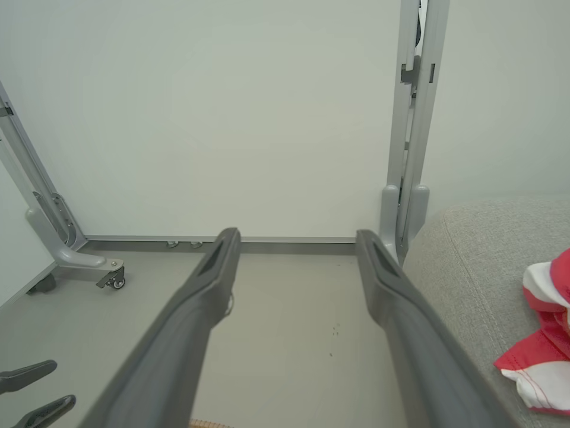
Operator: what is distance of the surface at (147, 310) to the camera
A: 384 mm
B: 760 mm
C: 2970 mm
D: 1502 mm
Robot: B: 760 mm
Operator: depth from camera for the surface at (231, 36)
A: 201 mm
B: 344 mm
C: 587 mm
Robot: C: 587 mm
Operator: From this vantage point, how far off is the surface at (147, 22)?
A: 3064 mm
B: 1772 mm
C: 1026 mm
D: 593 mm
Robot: D: 593 mm
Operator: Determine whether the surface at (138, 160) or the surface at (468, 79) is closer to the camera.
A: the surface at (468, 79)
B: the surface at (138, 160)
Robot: A: the surface at (468, 79)
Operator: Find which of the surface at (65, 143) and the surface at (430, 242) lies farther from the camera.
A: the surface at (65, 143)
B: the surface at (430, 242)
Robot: A: the surface at (65, 143)
